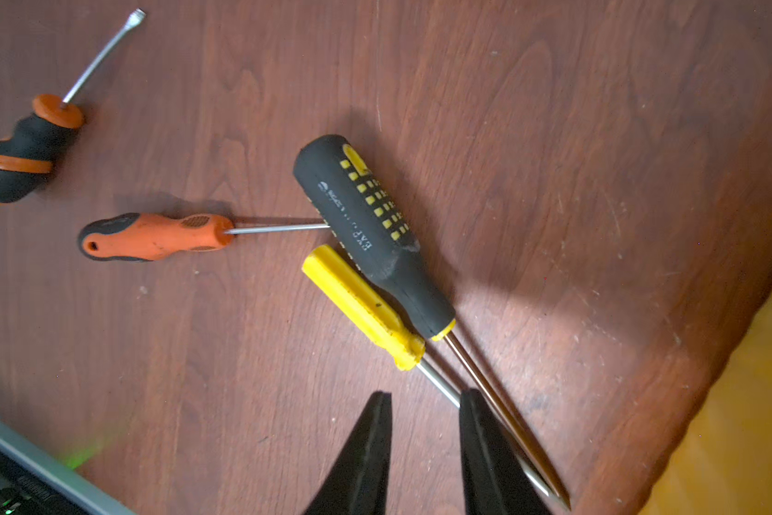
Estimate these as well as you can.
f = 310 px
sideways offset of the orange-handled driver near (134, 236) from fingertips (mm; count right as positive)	-154
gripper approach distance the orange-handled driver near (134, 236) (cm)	8.0
